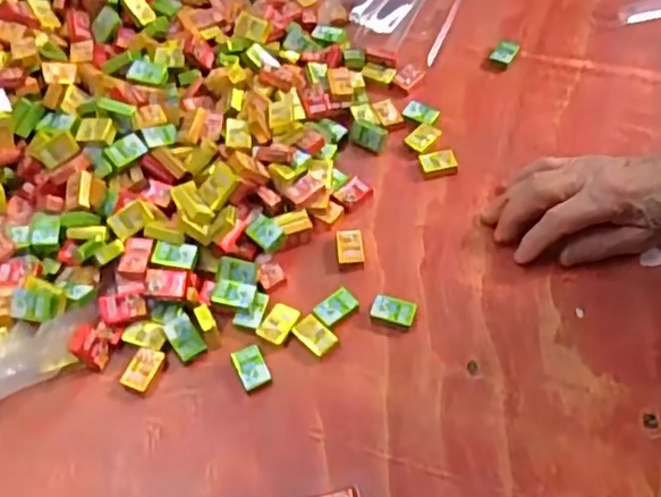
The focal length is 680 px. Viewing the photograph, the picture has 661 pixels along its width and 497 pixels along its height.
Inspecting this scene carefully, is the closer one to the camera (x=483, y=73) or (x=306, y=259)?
(x=306, y=259)

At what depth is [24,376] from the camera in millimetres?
366

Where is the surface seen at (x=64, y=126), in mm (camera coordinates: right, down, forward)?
(-185, -84, 475)

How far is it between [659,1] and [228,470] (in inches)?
21.37

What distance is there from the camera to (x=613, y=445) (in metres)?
0.376

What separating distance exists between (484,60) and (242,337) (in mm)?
311

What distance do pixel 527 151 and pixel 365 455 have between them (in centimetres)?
25.8

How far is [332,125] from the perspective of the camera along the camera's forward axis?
509 millimetres

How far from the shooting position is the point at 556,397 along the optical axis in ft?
1.293

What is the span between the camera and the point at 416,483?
0.366 metres

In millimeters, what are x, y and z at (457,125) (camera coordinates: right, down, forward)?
(96, -93, 517)

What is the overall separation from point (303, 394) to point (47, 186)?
8.77 inches

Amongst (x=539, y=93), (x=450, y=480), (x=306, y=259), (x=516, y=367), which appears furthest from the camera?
(x=539, y=93)

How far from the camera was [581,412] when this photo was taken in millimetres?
388

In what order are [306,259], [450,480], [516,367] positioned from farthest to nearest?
[306,259]
[516,367]
[450,480]

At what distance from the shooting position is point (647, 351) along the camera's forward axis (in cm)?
40.9

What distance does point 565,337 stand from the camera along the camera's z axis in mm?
418

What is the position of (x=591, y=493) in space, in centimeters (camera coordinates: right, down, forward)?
(13.8, 12.9, 36.1)

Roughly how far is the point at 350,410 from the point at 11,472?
7.35 inches

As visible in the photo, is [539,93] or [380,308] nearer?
[380,308]

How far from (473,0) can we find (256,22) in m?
0.206

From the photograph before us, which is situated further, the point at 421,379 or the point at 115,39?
the point at 115,39

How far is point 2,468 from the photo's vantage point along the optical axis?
36.9 centimetres
